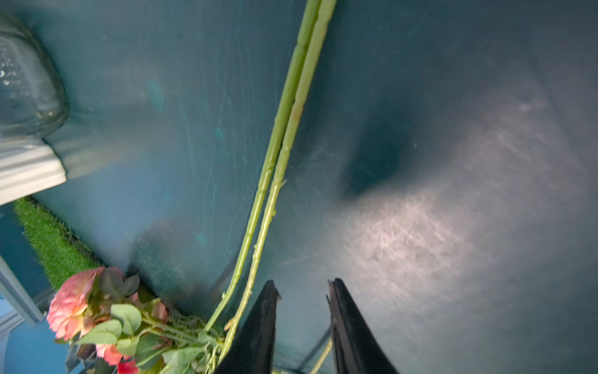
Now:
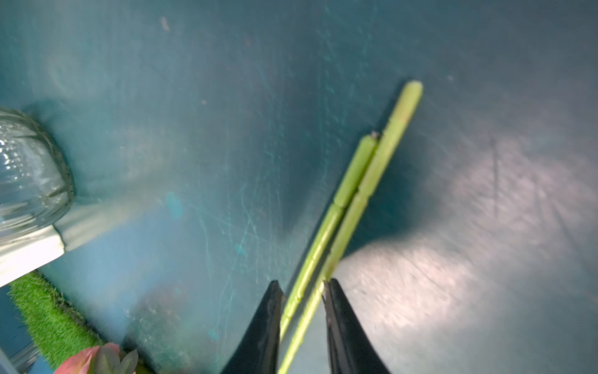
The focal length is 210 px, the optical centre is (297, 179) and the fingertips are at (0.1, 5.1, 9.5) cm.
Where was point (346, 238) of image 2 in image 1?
[309, 80]
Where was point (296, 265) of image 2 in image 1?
[268, 137]
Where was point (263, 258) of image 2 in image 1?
[239, 138]
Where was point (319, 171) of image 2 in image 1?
[284, 14]
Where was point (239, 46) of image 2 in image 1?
out of view
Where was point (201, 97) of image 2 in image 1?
out of view
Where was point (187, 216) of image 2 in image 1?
[168, 106]
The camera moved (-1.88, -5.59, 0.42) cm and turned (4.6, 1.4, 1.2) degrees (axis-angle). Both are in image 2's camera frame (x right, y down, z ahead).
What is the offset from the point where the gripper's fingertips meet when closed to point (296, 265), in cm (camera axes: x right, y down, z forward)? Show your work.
Same point in image 1: (268, 137)
Lens distortion: small, but non-square pixels can throw off triangulation
Depth ≈ 11.5 cm
Right of the camera ≈ -0.1 cm
Down from the camera ≈ 4.4 cm
From the fingertips = (right, down, depth) - fingertips = (-0.1, 4.4, 11.5) - (0.1, 5.1, 9.5) = (-0.2, -0.7, 2.0) cm
Would closing now pinch that exact spot? no
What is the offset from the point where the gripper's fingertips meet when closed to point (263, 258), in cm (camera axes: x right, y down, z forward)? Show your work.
Same point in image 1: (239, 138)
Lens distortion: small, but non-square pixels can throw off triangulation
Depth ≈ 12.3 cm
Right of the camera ≈ -2.0 cm
Down from the camera ≈ 4.3 cm
From the fingertips = (right, down, depth) - fingertips = (-2.0, 4.3, 12.3) - (0.1, 5.1, 9.5) = (-2.1, -0.8, 2.8) cm
Would closing now pinch that exact spot? no
